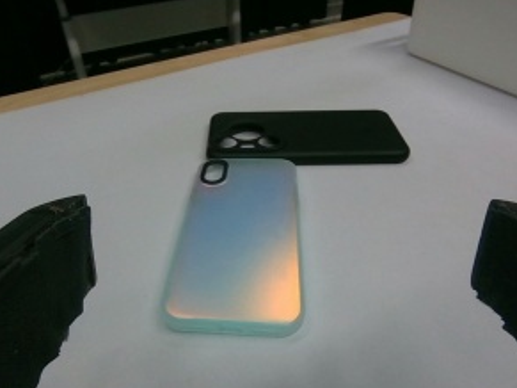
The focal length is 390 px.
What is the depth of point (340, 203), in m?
0.272
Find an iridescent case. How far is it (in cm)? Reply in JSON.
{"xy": [231, 294], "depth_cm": 20.4}
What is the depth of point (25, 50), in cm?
148.9
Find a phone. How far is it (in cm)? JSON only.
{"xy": [331, 137], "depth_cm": 32.2}
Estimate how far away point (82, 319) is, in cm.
20.3
